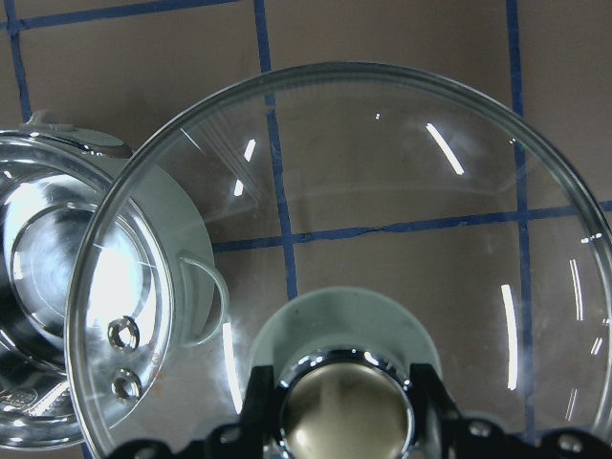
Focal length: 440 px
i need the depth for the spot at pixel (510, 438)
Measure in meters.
Roughly 0.109 m
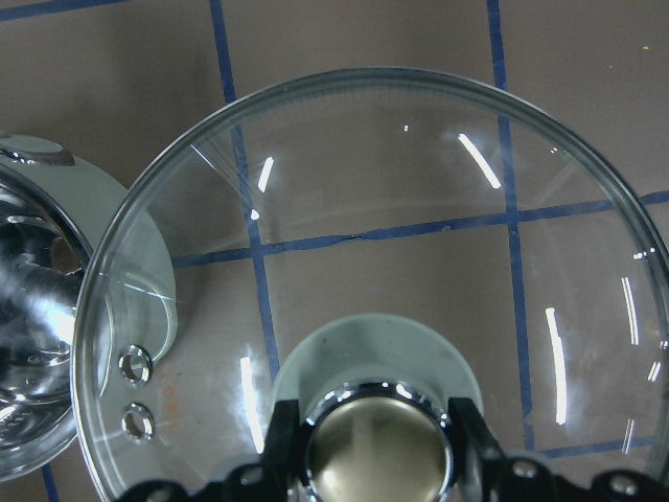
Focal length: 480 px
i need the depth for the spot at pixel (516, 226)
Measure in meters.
Roughly 0.437 m
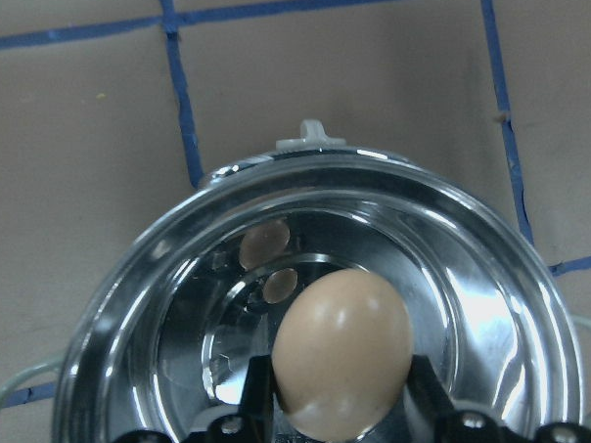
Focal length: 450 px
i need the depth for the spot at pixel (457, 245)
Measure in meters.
Roughly 0.215 m
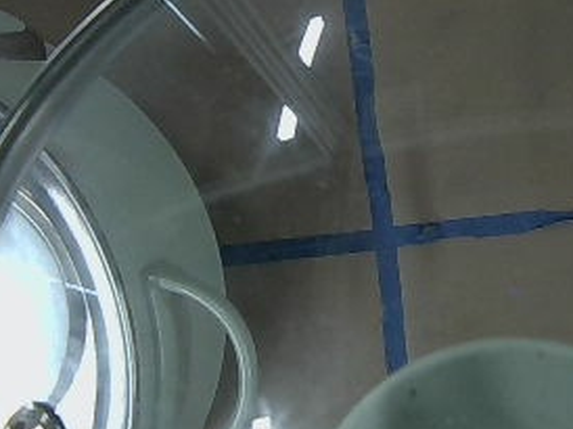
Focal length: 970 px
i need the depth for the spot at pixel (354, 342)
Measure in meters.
Roughly 0.453 m
